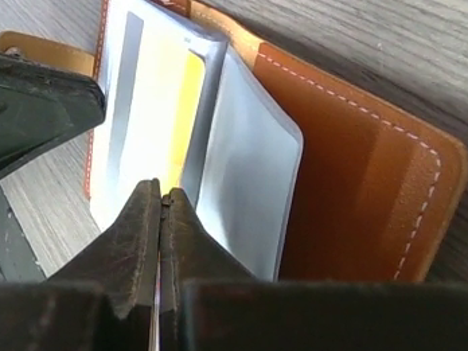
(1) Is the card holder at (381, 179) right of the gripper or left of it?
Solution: right
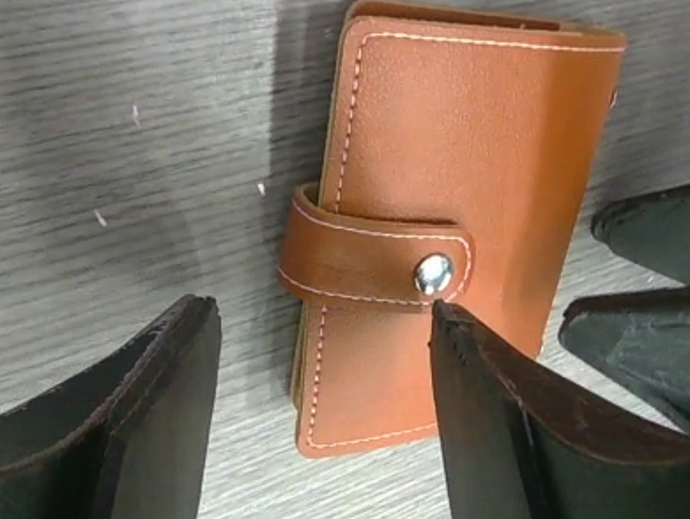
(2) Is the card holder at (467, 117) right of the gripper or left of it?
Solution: right
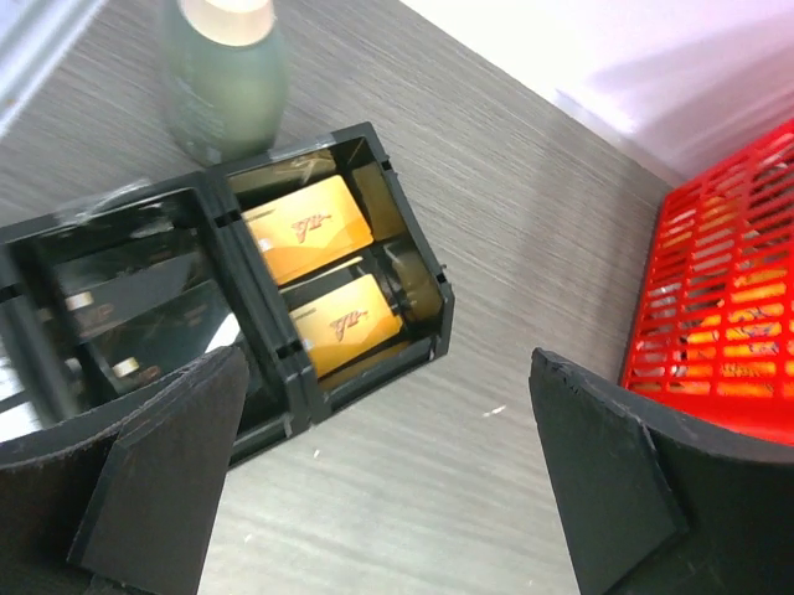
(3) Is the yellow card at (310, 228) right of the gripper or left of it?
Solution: left
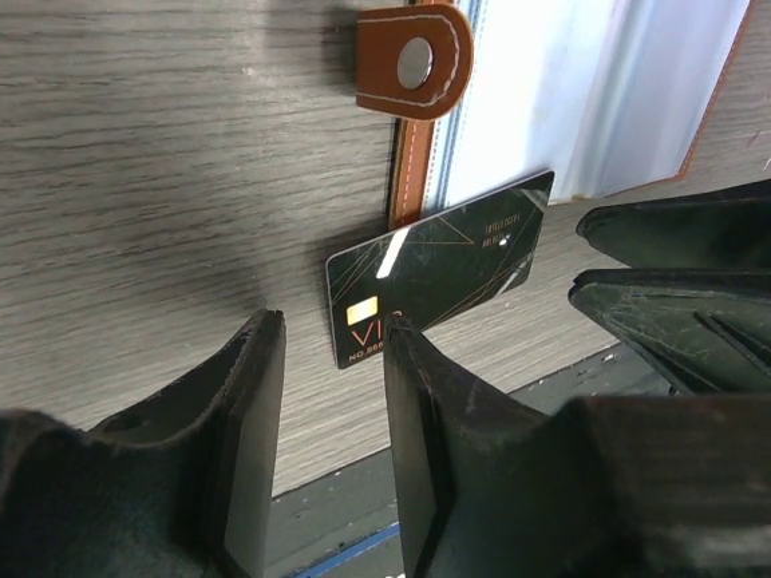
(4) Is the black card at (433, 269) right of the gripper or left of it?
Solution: right
